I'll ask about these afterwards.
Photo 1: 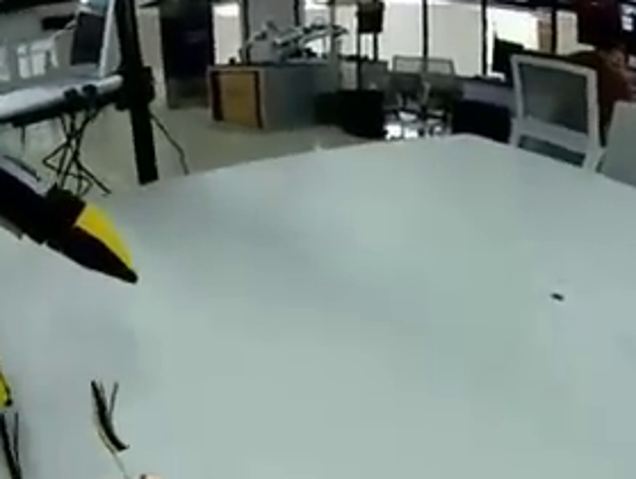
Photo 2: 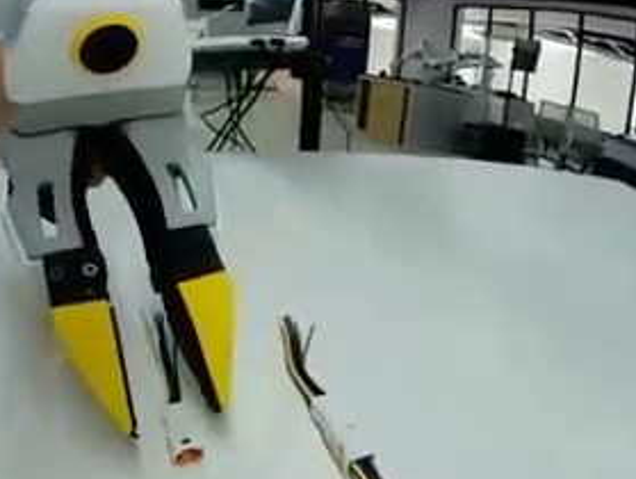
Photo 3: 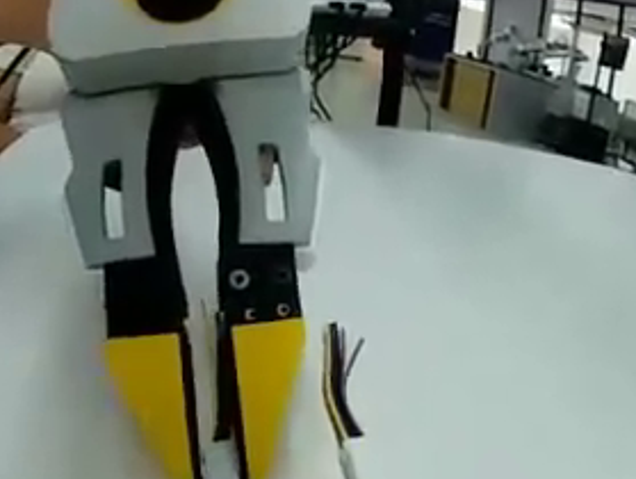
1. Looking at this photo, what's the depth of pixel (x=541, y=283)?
28 cm.
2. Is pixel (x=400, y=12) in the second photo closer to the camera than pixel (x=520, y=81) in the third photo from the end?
No.
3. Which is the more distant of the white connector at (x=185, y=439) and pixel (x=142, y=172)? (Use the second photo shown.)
Pixel (x=142, y=172).
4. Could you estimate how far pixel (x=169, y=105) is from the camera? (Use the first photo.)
534 cm.
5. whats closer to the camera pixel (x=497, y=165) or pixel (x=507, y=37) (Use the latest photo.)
Pixel (x=497, y=165).
